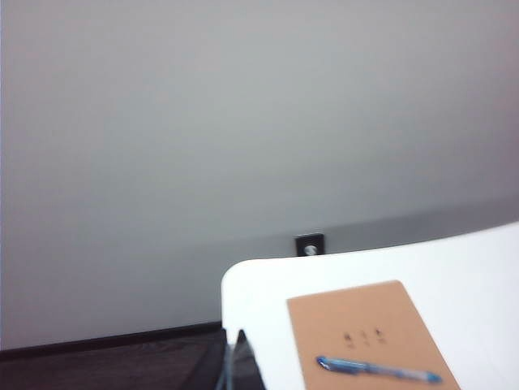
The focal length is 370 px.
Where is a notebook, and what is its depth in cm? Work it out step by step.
Pixel: (371, 322)
Edge pixels: (299, 356), (429, 334)
Apparent size = √((429 - 299)² + (356 - 334)²) = 132 px
True size ≈ 17.7 cm
Depth = focal length × true size / apparent size = 370 × 17.7 / 132 = 49.6 cm
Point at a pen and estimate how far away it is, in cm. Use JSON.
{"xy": [352, 367], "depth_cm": 46.6}
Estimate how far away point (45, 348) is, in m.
1.300
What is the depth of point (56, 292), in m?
1.127
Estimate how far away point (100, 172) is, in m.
0.884
